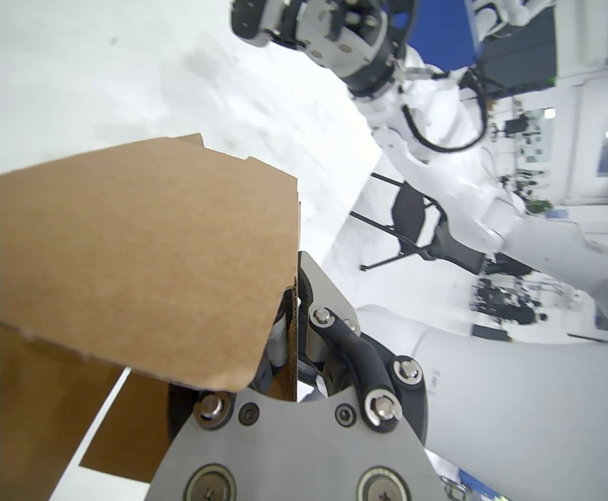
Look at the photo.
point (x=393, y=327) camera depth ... 44 centimeters.
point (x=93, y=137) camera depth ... 22 centimeters.
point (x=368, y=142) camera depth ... 58 centimeters.
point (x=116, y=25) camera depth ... 22 centimeters.
